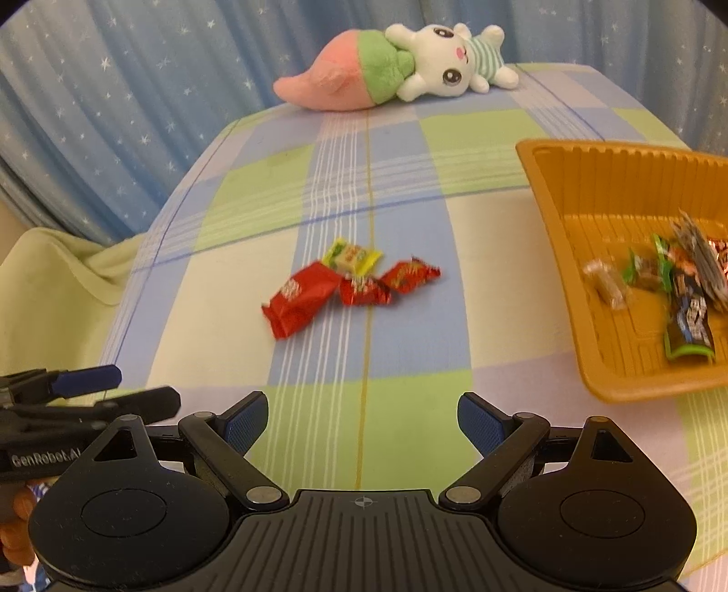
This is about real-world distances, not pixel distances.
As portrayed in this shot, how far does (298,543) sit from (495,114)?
0.483 m

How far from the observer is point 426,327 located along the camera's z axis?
23.8cm

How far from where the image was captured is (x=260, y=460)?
217 millimetres

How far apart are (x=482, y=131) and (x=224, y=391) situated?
395 mm

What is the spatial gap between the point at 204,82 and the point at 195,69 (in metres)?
0.040

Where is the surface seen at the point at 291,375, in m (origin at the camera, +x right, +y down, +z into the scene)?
(-0.053, 0.044, 0.247)

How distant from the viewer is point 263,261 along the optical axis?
12.89 inches

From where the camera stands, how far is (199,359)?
0.283m

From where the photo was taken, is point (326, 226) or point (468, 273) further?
point (326, 226)

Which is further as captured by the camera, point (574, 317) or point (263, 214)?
point (263, 214)

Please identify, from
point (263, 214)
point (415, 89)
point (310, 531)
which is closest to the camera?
point (310, 531)

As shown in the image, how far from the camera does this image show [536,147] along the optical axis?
0.725 ft

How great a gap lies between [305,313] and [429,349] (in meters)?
0.096

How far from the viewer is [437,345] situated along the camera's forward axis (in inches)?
8.98

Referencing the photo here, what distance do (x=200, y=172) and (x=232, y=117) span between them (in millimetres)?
281

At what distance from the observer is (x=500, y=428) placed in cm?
9.3

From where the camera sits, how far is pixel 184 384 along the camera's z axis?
27.1 cm

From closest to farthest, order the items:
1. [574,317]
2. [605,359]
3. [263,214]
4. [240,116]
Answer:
1. [574,317]
2. [605,359]
3. [263,214]
4. [240,116]

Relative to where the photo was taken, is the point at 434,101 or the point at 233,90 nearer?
the point at 434,101

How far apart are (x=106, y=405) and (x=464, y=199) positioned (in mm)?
318

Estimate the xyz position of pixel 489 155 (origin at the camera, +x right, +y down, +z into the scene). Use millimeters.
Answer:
(138, -175, 326)

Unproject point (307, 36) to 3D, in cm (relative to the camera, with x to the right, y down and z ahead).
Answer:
(-11.8, -59.3, 54.0)

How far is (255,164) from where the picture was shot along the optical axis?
17.95 inches
